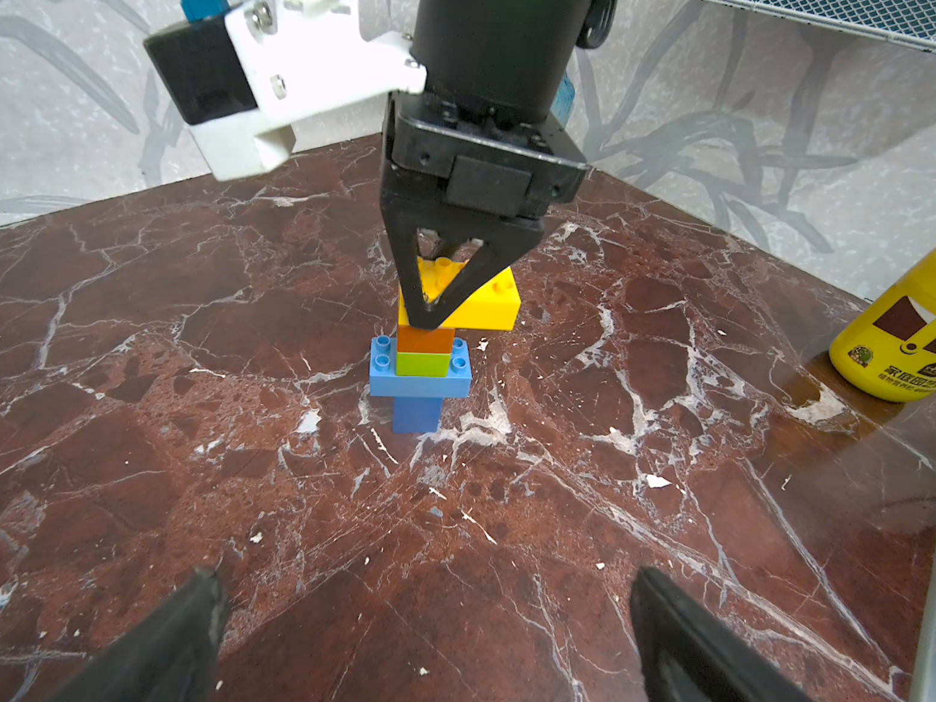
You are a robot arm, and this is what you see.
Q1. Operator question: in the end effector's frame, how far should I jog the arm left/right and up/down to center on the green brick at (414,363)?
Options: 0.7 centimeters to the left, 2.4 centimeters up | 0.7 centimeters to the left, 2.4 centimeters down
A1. 0.7 centimeters to the left, 2.4 centimeters down

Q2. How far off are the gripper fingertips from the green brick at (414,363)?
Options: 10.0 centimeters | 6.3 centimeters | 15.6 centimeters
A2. 15.6 centimeters

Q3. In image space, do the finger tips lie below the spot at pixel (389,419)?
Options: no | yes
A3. yes

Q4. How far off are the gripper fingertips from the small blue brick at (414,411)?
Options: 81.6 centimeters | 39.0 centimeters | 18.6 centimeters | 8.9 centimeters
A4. 18.6 centimeters

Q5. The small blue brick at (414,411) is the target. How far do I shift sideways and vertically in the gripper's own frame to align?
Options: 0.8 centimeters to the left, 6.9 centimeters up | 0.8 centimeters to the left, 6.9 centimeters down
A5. 0.8 centimeters to the left, 6.9 centimeters down

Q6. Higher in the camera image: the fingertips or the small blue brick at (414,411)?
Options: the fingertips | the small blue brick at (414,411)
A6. the small blue brick at (414,411)

